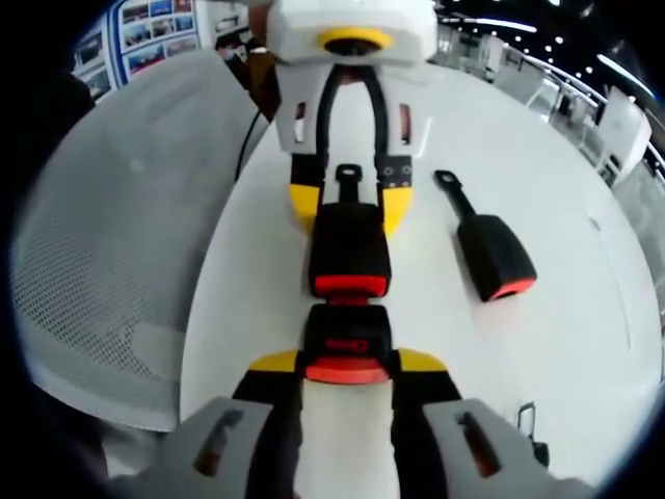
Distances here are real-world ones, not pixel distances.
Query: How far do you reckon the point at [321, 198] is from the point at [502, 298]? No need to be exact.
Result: I get 17 centimeters.
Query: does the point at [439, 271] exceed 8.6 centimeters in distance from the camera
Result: Yes
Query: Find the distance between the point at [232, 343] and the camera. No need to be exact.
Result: Roughly 13 centimeters from the viewpoint.
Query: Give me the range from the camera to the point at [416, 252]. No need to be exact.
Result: That's 17 centimeters.
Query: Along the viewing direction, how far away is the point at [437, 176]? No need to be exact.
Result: The depth is 22 centimeters.
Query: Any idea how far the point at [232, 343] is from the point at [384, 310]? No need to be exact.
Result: Around 11 centimeters, point to point.
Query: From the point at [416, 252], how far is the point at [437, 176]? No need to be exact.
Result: 11 centimeters
